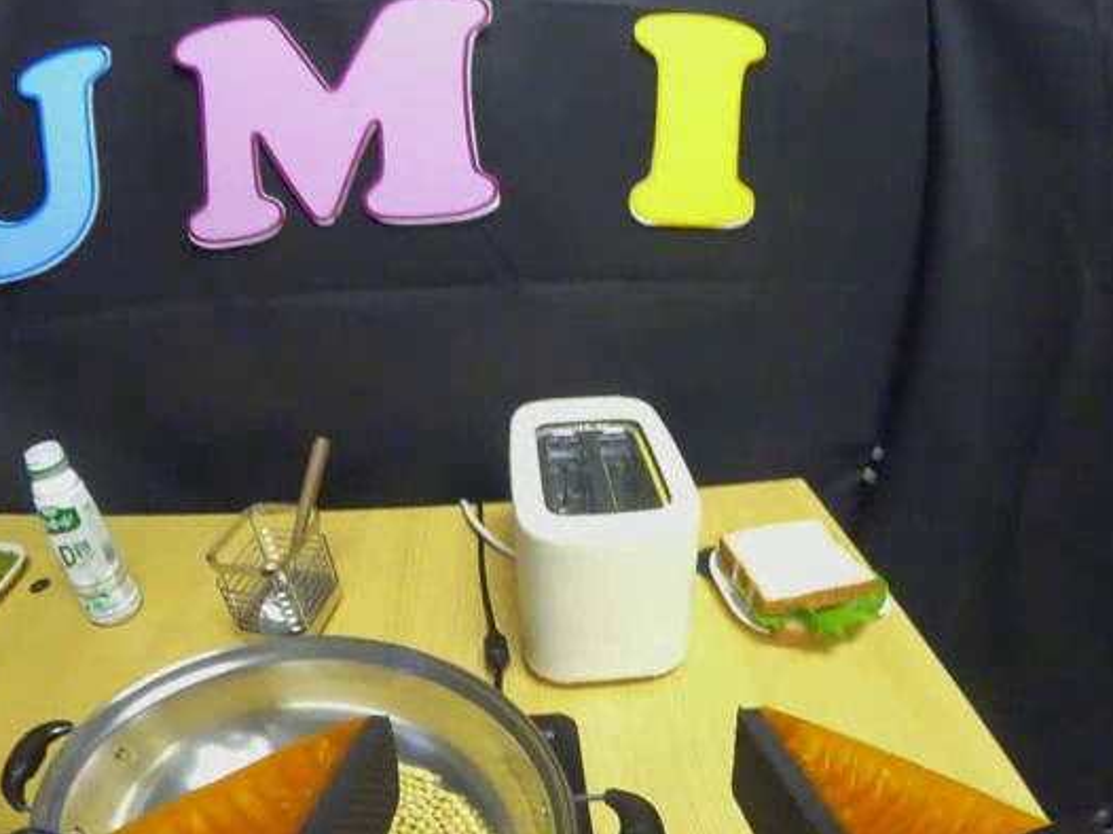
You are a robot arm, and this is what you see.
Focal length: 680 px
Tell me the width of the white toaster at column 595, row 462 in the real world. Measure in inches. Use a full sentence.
The breadth of the white toaster at column 595, row 462 is about 4.8 in.
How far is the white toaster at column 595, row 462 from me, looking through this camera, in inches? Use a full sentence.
The distance from the camera to the white toaster at column 595, row 462 is 20.9 in.
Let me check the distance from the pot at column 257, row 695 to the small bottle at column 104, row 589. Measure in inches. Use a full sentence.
Going straight from the pot at column 257, row 695 to the small bottle at column 104, row 589 covers 12.2 in.
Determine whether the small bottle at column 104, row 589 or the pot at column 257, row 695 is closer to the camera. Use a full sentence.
Weighing the small bottle at column 104, row 589 against the pot at column 257, row 695 for camera distance, the nearer is the pot.
